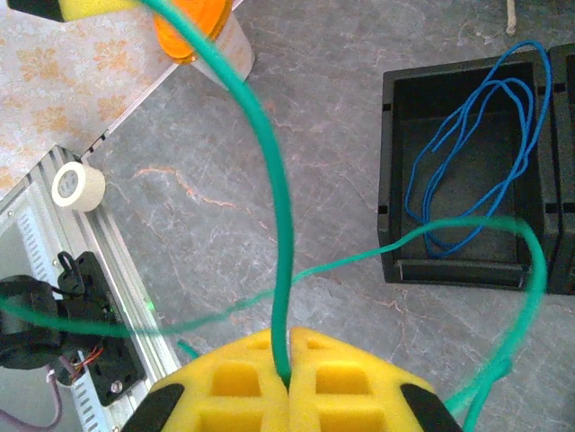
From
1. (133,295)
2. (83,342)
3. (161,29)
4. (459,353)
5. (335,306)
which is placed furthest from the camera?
(133,295)

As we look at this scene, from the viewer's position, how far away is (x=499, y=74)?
276 millimetres

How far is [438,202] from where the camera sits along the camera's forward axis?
1.112 feet

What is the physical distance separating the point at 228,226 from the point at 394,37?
0.29 metres

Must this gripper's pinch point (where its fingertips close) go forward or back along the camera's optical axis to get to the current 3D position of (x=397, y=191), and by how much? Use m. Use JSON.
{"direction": "forward", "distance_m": 0.227}

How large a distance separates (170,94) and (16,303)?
0.33 meters

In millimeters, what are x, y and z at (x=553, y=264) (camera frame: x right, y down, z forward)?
(189, 37, 250)

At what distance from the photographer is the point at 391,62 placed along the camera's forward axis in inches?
15.39

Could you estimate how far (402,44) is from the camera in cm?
39.1

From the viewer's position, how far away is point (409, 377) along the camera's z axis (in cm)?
6.6

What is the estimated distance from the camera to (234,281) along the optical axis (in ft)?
1.33

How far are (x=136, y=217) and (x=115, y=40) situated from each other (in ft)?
0.88

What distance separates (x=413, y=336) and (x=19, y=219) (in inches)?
24.80

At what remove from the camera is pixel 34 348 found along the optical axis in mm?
348

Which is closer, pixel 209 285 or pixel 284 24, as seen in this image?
pixel 209 285

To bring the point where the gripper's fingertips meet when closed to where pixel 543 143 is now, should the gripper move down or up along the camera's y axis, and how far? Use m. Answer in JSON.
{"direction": "up", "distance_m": 0.085}

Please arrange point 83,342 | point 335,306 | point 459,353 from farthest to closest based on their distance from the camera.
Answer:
point 83,342
point 335,306
point 459,353

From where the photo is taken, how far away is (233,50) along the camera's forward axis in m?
0.41

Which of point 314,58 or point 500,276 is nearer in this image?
point 500,276

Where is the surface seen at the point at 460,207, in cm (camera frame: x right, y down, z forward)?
(16.1, -0.5, 33.1)

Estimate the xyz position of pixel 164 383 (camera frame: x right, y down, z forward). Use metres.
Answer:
(-0.023, 0.031, 0.064)

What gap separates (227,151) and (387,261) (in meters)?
0.25

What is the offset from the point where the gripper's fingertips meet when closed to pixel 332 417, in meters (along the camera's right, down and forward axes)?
(0.007, -0.001, -0.035)

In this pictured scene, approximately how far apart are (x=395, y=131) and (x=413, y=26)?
165 millimetres

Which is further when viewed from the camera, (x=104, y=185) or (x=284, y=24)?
(x=104, y=185)

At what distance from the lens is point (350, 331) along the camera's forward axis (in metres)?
0.34

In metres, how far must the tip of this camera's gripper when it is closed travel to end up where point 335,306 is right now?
0.27
